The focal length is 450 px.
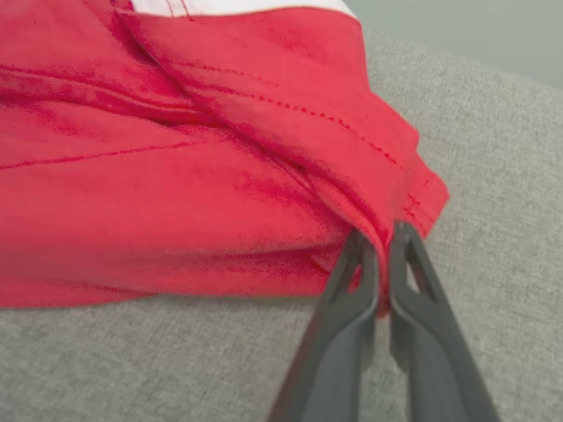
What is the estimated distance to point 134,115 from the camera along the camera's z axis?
146 mm

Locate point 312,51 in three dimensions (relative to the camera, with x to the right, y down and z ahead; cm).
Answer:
(1.1, -5.5, 15.5)

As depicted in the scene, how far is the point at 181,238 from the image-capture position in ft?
0.398

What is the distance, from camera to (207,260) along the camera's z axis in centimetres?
12.6

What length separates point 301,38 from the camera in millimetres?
157

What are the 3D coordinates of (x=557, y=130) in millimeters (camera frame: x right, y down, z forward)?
(128, -38, 189)

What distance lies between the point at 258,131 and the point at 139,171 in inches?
1.35

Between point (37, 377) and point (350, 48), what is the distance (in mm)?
135

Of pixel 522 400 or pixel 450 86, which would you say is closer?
pixel 522 400

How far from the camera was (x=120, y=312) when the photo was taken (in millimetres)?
134

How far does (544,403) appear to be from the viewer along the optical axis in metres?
0.108

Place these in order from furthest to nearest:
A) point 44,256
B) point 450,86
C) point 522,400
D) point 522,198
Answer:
1. point 450,86
2. point 522,198
3. point 44,256
4. point 522,400

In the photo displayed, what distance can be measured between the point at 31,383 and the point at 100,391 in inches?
0.70

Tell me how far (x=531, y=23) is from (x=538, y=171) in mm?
349

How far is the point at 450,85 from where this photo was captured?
0.689 ft

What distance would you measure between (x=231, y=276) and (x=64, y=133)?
0.211 ft

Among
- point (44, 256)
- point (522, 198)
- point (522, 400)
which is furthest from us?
point (522, 198)

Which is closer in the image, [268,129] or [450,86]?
[268,129]

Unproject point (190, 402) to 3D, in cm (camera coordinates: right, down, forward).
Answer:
(-2.2, 4.7, 11.6)

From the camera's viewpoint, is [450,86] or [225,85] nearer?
[225,85]

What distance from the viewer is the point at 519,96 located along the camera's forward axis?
0.210 m

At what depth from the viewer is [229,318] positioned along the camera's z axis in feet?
0.428

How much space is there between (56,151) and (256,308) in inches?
2.79
